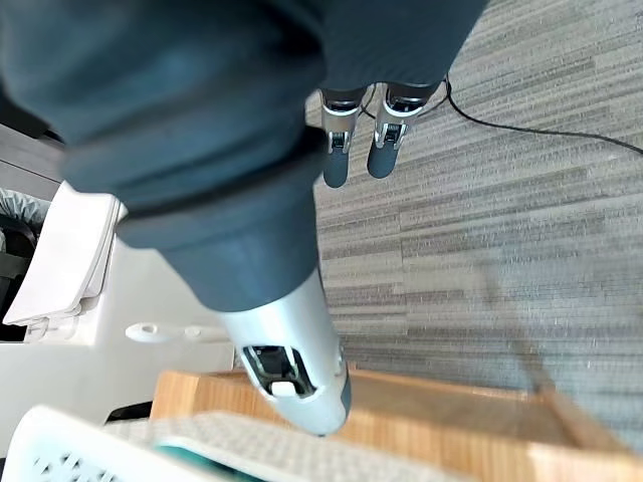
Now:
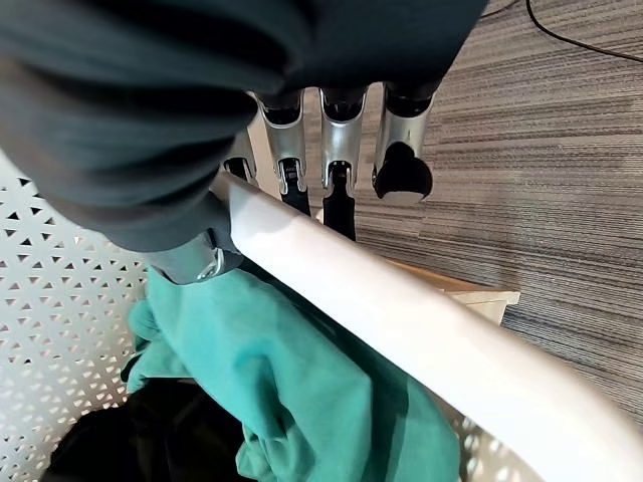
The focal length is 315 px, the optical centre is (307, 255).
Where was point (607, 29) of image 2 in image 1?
[533, 115]
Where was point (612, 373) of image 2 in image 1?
out of view
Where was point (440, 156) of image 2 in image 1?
[406, 244]
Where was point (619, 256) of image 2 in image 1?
out of view
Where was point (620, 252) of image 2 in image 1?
out of view
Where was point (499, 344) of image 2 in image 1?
out of view
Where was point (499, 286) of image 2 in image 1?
[530, 388]
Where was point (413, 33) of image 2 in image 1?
on the gripper
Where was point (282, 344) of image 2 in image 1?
out of view
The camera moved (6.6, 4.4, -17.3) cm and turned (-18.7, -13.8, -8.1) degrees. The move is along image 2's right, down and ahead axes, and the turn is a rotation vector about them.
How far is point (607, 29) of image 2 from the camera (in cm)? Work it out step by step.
In image 1: (533, 115)
Lens distortion: too large to triangulate
Depth ~ 54.5 cm
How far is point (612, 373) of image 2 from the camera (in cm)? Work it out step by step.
In image 1: out of view, so can't triangulate
Depth ~ 50.7 cm
